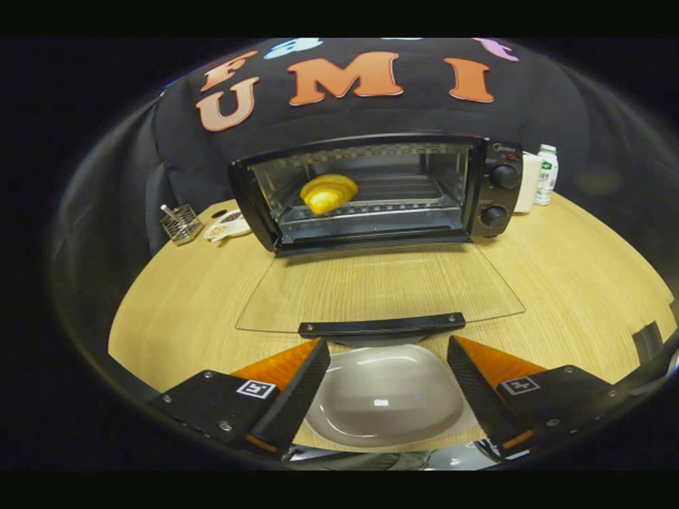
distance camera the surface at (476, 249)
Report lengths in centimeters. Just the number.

31.6

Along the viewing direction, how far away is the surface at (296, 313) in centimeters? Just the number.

27.2

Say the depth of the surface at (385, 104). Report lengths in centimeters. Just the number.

63.2

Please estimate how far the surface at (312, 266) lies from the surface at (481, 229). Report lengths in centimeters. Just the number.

26.2

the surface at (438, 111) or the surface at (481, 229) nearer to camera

surface at (481, 229)

